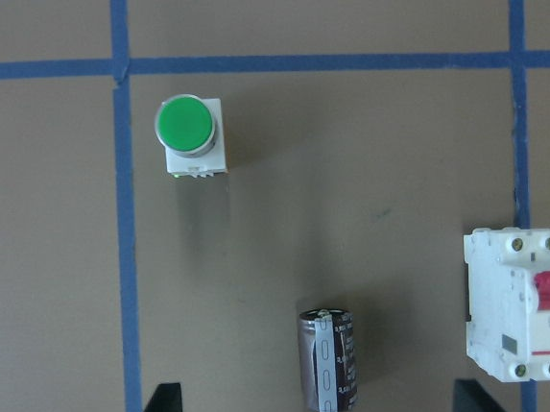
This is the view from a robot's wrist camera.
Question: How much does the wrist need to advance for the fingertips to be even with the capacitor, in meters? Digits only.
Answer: 0.085

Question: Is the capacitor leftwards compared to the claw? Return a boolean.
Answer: false

